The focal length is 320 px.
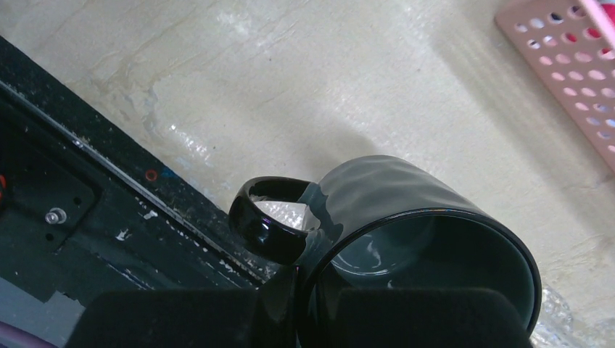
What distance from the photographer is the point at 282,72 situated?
9.21 inches

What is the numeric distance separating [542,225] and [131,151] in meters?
0.35

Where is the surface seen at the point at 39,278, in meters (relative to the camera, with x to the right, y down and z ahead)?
(-0.228, 0.083, 0.259)

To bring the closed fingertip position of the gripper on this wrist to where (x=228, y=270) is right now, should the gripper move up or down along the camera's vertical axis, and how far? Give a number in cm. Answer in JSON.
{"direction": "down", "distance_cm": 4.4}

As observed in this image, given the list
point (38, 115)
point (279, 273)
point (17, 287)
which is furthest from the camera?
point (17, 287)

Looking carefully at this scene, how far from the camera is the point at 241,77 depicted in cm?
23.4

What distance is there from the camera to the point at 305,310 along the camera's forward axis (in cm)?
7.4

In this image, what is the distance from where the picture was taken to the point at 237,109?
9.43 inches

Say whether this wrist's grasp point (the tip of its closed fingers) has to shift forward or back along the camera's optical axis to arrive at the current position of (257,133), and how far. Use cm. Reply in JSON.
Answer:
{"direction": "forward", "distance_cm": 9.8}

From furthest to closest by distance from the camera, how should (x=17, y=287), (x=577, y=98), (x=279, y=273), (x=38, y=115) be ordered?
(x=17, y=287), (x=38, y=115), (x=577, y=98), (x=279, y=273)

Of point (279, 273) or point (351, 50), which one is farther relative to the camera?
point (351, 50)

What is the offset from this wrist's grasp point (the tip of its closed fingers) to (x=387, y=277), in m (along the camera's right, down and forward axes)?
(0.039, 0.014, 0.010)

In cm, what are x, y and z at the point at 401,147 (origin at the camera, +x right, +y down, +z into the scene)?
(7.0, -2.4, 25.0)

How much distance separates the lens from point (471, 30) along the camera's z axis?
230 millimetres

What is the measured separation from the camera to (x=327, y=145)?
0.815 feet

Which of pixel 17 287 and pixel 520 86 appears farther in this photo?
pixel 17 287

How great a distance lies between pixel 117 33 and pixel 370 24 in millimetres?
182

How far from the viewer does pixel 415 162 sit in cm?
25.4

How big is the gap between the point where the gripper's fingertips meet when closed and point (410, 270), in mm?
53

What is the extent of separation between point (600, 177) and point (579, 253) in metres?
0.07

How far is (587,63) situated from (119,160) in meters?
0.33

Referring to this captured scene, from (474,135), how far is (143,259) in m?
0.29

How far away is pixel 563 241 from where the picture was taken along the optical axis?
0.28 meters

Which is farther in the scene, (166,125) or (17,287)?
(17,287)

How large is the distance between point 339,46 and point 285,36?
1.58 inches

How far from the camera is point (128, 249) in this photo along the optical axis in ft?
0.85

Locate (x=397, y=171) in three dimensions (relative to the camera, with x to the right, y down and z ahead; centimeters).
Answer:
(3.9, -0.3, 14.6)
